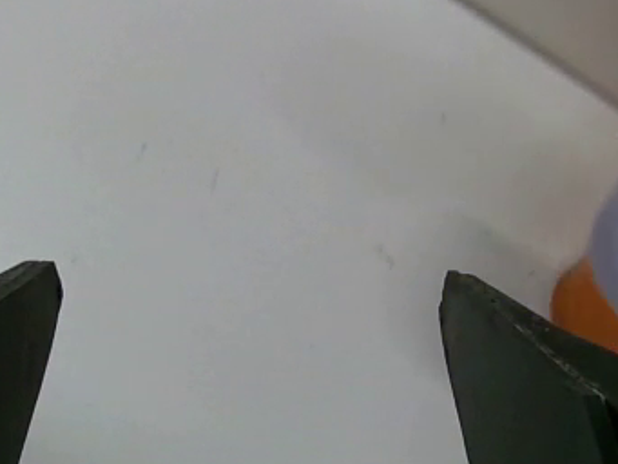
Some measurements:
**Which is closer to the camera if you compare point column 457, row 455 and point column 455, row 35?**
point column 457, row 455

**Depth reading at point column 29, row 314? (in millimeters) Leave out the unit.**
133

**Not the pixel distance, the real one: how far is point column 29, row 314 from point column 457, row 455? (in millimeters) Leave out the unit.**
577

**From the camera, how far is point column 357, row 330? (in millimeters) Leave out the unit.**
623

